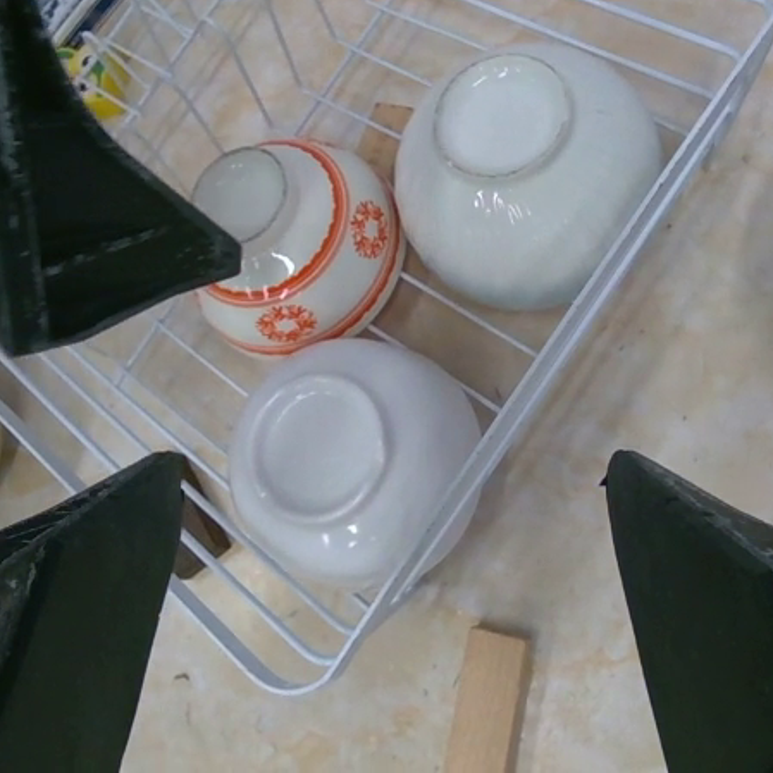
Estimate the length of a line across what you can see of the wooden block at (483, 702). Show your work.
Physical span ≈ 2.7 cm
Opposite edges: (457, 698), (523, 710)
Apparent span = √((523 − 457)² + (710 − 698)²) = 67 px
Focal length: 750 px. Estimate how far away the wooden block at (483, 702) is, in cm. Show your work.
Distance = focal length × physical span ÷ apparent span = 750 × 2.7 ÷ 67 = 30.2 cm
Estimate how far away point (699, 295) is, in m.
0.334
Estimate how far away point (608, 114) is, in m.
0.285
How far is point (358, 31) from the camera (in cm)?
43.6
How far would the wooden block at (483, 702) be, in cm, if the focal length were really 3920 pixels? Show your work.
Distance = focal length × physical span ÷ apparent span = 3920 × 2.7 ÷ 67 = 158.0 cm
